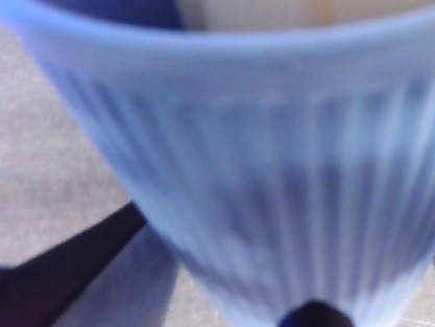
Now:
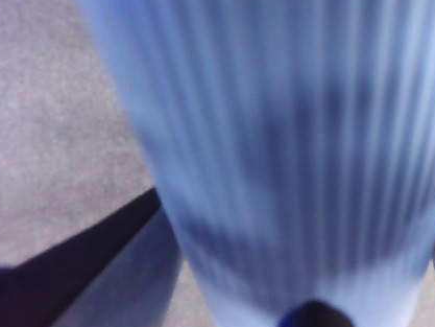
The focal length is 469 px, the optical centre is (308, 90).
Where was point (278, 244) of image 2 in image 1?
moved
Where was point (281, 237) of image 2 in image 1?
moved
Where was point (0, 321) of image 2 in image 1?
on the gripper
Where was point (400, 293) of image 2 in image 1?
on the gripper
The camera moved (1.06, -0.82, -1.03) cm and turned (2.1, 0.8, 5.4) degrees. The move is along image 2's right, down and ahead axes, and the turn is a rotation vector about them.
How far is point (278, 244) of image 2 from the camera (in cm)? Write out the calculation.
In image 1: it moved, so can't triangulate
Depth by eye ≈ 7.7 cm
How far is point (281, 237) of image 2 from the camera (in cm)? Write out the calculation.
In image 1: it moved, so can't triangulate
Depth by eye ≈ 7.6 cm
